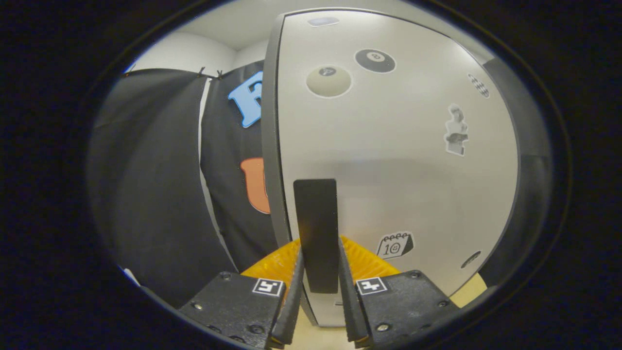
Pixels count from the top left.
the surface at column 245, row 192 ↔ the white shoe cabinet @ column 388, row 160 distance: 28.4 inches
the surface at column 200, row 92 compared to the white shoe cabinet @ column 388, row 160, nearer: the white shoe cabinet @ column 388, row 160
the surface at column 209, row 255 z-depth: 24.3 inches
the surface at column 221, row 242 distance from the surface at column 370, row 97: 39.5 inches
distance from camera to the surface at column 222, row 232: 29.7 inches
